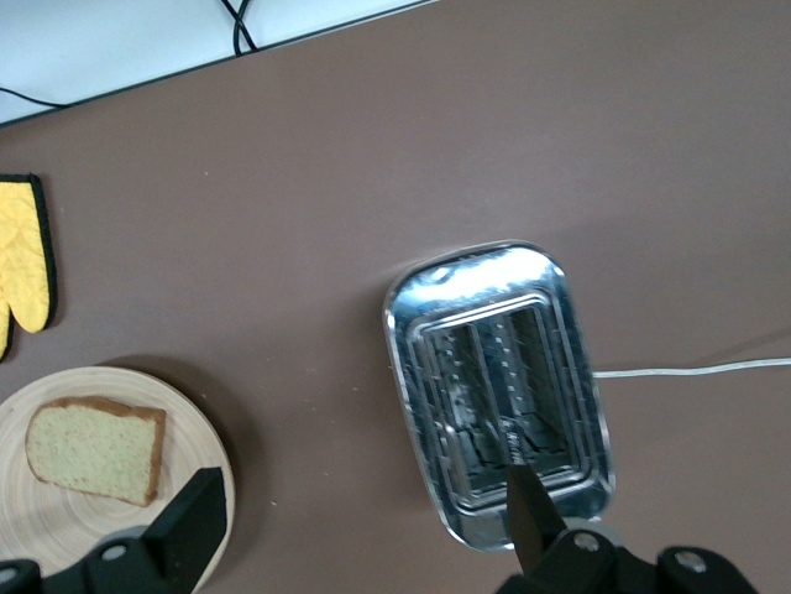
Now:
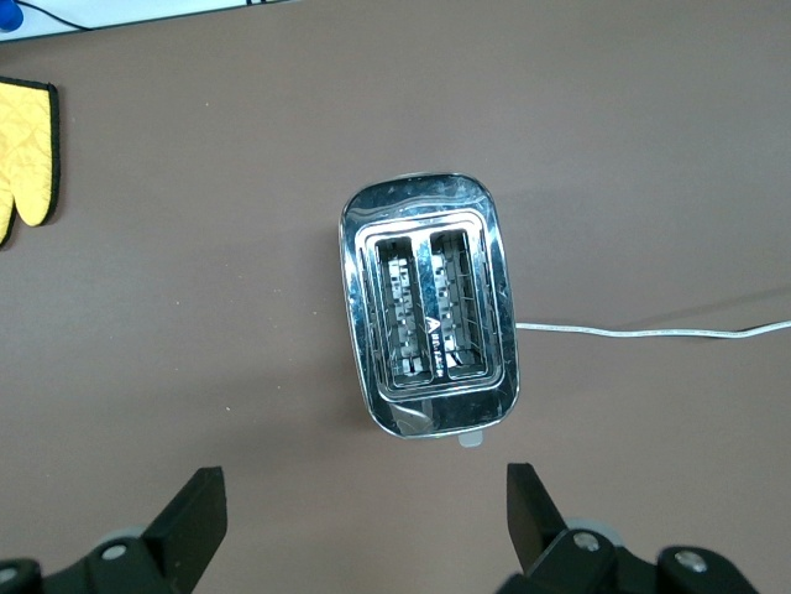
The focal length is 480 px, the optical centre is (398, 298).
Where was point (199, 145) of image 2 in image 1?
[204, 219]
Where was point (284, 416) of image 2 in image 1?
[336, 504]
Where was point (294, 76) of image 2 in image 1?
[299, 128]
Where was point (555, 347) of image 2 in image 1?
[625, 394]
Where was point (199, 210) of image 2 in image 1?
[213, 292]
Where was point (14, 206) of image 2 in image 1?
[10, 314]
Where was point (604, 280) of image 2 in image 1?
[672, 313]
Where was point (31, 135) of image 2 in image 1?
[19, 234]
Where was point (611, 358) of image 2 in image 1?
[688, 398]
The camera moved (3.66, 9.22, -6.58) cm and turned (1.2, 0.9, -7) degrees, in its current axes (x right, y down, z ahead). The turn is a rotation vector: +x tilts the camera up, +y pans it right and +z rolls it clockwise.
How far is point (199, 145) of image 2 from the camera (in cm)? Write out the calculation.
Same point in image 1: (204, 219)
Lens distortion: small
Without the rotation = (204, 219) rotated by (-1.2, -0.9, 7) degrees = (206, 205)
Parallax in y = 205 - 145 = 60 px
Pixels from centre = 205 - 298 = -93 px
Depth = (focal length × move down - pixels from centre × move ahead) / parallax = (480 × 9.22 - (-93) × (-6.58)) / 60 = (4425.6 - 611.94) / 60 = 3813.66 / 60 = 63.6 cm
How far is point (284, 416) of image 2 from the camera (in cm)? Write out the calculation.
Same point in image 1: (336, 504)
Lens distortion: small
Without the rotation = (336, 504) rotated by (-1.2, -0.9, 7) degrees = (302, 507)
Parallax in y = 507 - 416 = 91 px
Pixels from centre = 507 - 298 = 209 px
Depth = (focal length × move down - pixels from centre × move ahead) / parallax = (480 × 9.22 - 209 × (-6.58)) / 91 = (4425.6 - (-1375.22)) / 91 = 5800.82 / 91 = 63.7 cm
